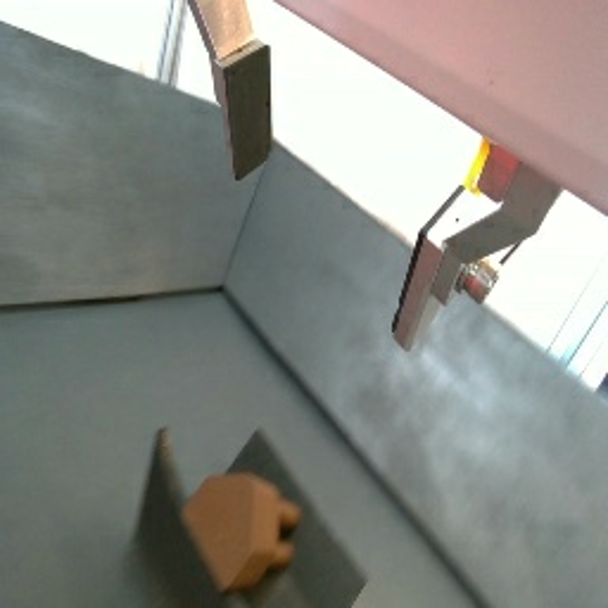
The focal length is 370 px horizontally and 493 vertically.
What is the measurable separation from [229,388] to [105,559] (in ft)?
0.580

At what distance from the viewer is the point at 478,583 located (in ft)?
1.084

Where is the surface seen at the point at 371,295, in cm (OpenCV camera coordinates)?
(9.4, -1.0, 46.7)

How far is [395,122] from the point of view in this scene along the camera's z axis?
1.935 ft

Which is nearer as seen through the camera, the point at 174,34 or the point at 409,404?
the point at 409,404

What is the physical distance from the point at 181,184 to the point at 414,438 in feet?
1.191

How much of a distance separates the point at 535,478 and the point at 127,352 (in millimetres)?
408

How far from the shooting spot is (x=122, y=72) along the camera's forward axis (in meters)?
0.435

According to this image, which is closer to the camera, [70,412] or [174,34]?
[70,412]

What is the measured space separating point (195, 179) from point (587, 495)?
19.89 inches

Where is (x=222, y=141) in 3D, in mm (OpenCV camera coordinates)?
(-108, -180, 539)

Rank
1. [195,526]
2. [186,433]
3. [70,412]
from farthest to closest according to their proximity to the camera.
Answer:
[186,433] → [70,412] → [195,526]

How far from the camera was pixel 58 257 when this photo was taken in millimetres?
366

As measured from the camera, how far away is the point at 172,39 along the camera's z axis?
0.875 metres

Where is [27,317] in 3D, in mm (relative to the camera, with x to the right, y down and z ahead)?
(-250, 7, 342)

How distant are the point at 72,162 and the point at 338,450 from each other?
360mm

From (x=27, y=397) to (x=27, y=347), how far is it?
4.7cm

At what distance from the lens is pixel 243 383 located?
408mm

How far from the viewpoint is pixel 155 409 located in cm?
33.2

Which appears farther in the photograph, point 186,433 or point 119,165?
point 119,165

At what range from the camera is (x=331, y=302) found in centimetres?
47.3

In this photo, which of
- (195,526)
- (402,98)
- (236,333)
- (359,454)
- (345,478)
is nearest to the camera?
(195,526)

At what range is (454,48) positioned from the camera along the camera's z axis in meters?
0.069
